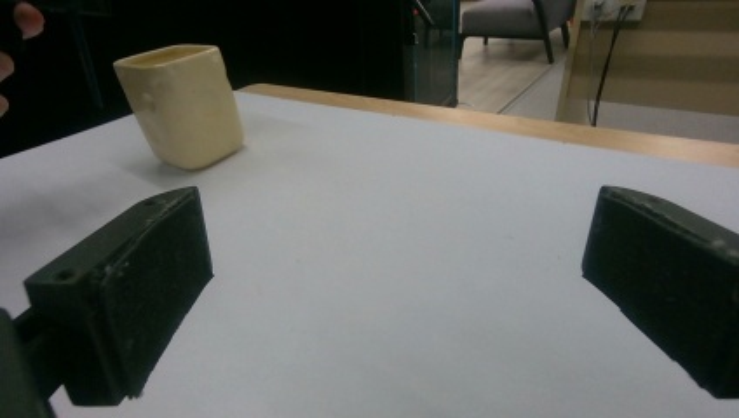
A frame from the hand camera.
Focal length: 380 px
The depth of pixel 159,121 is 36.6 centimeters.
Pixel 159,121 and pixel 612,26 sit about 143.3 centimeters from each other.
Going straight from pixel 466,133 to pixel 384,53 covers 124.8 centimeters.
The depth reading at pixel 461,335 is 20.3 centimeters.
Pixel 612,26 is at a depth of 124.3 centimeters.
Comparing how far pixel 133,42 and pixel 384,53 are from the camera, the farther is pixel 384,53.
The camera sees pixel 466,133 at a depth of 41.9 centimeters.
